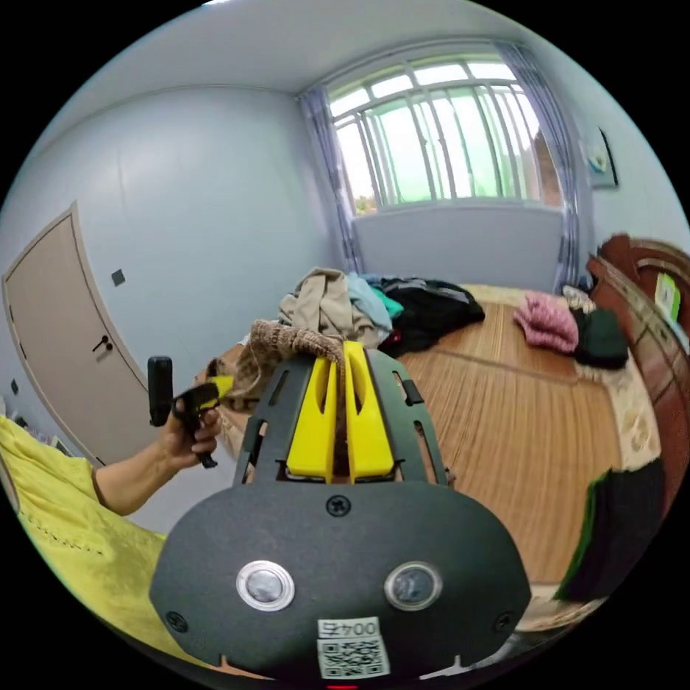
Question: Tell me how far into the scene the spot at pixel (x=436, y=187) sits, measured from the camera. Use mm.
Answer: Roughly 1666 millimeters.

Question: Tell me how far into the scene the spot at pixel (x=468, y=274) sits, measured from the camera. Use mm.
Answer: Roughly 1873 millimeters.

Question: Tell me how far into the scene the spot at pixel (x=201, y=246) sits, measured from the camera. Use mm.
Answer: Roughly 1374 millimeters.

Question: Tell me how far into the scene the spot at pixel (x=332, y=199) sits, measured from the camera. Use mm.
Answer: Roughly 2198 millimeters.

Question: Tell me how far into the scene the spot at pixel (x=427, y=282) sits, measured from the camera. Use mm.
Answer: Roughly 917 millimeters.

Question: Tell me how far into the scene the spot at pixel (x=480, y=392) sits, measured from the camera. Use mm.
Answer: Roughly 606 millimeters.

